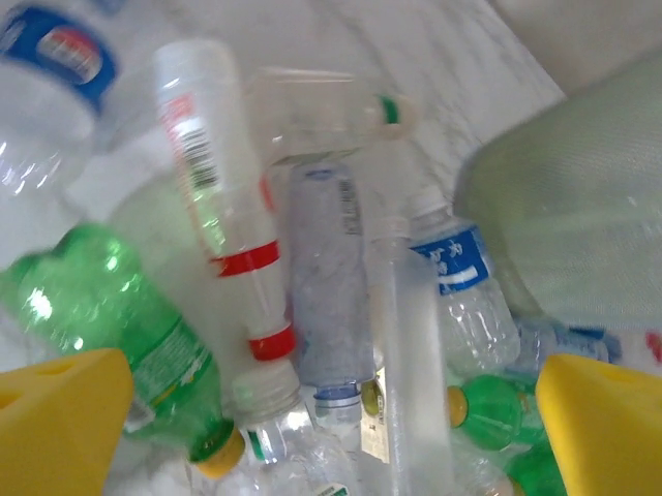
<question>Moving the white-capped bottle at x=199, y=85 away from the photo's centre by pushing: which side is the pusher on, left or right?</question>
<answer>right</answer>
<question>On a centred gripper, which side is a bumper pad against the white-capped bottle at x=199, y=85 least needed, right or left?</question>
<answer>right</answer>
